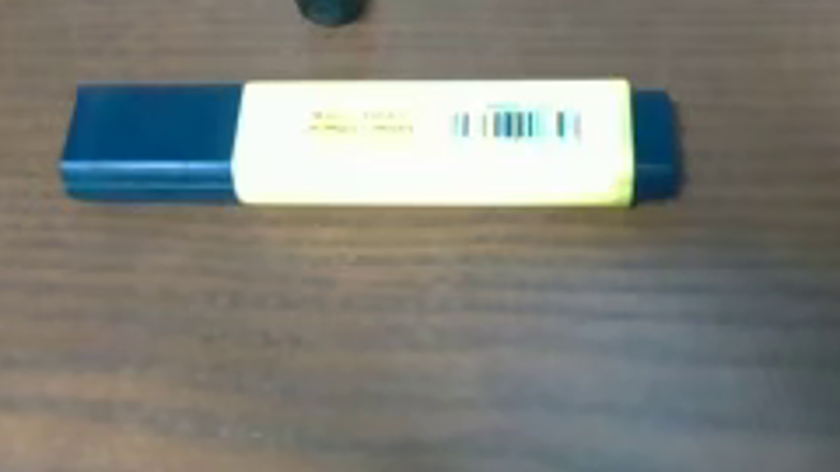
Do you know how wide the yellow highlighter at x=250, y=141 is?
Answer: 0.025 m
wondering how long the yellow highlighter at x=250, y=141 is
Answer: 0.116 m
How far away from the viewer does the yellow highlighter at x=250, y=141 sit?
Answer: 0.215 m
